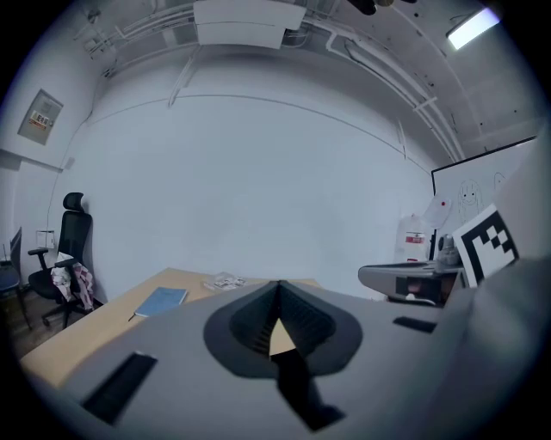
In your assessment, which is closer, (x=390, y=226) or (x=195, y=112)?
(x=195, y=112)

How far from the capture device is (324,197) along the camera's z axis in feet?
2.930

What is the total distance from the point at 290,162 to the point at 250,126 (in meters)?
0.402

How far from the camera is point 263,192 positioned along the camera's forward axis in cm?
82.0

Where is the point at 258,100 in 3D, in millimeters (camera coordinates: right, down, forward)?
(-142, -952, 824)

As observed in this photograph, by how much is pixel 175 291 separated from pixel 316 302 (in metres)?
0.664

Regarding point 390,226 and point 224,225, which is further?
point 390,226

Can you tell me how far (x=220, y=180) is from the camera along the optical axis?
0.775 metres

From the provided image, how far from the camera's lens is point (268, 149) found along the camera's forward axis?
83.0cm

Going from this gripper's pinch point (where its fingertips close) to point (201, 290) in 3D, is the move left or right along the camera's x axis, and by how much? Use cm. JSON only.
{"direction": "left", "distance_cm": 37.3}

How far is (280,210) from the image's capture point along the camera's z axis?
835 mm

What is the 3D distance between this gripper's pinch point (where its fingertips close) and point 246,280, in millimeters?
673

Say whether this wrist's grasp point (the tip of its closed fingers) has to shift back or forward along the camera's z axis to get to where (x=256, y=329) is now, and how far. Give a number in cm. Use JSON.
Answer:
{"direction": "back", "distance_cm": 3.8}

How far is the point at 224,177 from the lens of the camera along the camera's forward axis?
779mm

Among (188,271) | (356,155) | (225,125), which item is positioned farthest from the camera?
(356,155)

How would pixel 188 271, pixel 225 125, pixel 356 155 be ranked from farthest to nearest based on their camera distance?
pixel 356 155 > pixel 225 125 > pixel 188 271

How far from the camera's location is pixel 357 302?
0.204ft

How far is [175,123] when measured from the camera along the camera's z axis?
712 millimetres

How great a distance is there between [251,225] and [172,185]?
608mm

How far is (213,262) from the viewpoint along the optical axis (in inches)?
29.64

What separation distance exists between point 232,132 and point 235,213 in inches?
22.75

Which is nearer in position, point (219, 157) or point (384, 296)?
point (219, 157)

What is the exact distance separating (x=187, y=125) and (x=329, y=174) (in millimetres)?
1136

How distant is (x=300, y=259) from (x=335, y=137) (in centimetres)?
102.1

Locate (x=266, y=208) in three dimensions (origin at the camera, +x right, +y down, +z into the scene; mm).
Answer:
(-63, -67, 821)

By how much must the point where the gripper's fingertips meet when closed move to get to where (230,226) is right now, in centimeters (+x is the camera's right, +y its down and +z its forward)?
(-29.5, -0.6, 67.0)

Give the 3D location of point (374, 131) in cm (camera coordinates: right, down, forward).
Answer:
(105.0, -94.9, 103.8)
